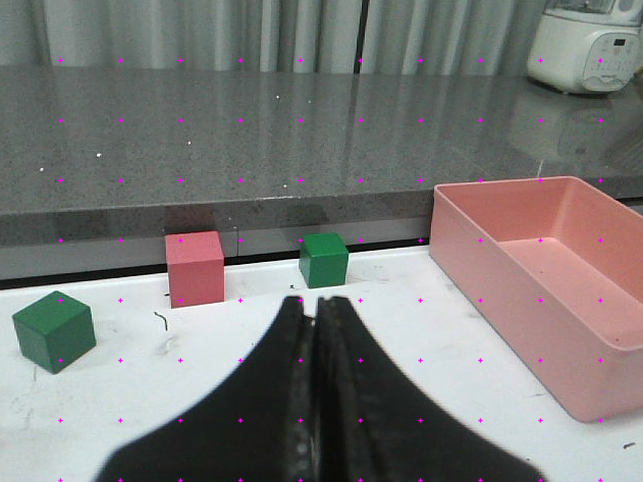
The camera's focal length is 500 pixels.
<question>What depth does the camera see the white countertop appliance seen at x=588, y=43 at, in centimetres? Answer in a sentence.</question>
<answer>Seen from the camera, the white countertop appliance seen at x=588, y=43 lies at a depth of 112.6 cm.</answer>
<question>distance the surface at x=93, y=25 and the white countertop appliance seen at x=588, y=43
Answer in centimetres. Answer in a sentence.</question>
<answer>Between the surface at x=93, y=25 and the white countertop appliance seen at x=588, y=43, the distance is 108.4 cm.</answer>
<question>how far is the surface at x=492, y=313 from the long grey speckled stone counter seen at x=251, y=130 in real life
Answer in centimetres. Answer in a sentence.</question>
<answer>The long grey speckled stone counter seen at x=251, y=130 and the surface at x=492, y=313 sit about 47.0 cm from each other.</answer>
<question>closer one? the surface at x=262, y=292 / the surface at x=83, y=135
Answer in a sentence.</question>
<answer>Looking at the surface at x=262, y=292 and the surface at x=83, y=135, the camera sits closer to the surface at x=262, y=292.</answer>
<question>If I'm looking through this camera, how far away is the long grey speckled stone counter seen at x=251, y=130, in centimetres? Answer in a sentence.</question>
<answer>The long grey speckled stone counter seen at x=251, y=130 is at a depth of 81.0 cm.</answer>
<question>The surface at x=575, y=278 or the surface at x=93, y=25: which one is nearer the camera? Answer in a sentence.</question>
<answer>Comparing the surface at x=575, y=278 with the surface at x=93, y=25, the nearer to the camera is the surface at x=575, y=278.</answer>
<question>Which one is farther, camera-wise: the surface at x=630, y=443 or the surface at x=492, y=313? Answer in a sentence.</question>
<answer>Of the two, the surface at x=630, y=443 and the surface at x=492, y=313, the farther is the surface at x=492, y=313.</answer>
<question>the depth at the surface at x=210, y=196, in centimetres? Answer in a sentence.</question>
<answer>The camera sees the surface at x=210, y=196 at a depth of 60.1 cm.</answer>
